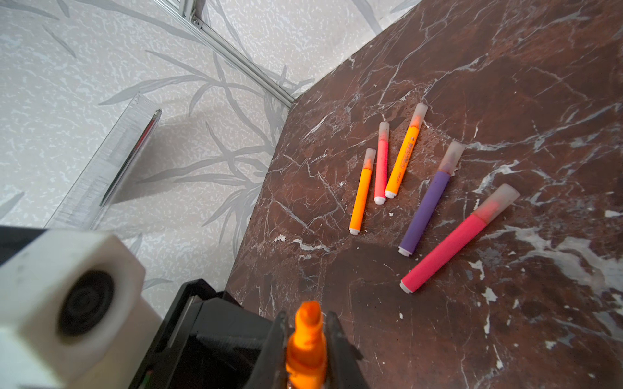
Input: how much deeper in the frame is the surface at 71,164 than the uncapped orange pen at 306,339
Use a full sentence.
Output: From the viewpoint, the surface at 71,164 is farther than the uncapped orange pen at 306,339 by approximately 44.4 centimeters.
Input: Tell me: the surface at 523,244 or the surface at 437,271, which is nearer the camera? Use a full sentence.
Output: Depth-wise, of the surface at 523,244 and the surface at 437,271, the nearer is the surface at 523,244.
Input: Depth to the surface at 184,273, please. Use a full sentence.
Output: The depth of the surface at 184,273 is 62.9 centimeters.
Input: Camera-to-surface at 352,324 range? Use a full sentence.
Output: The range from the camera to the surface at 352,324 is 27.3 centimeters.
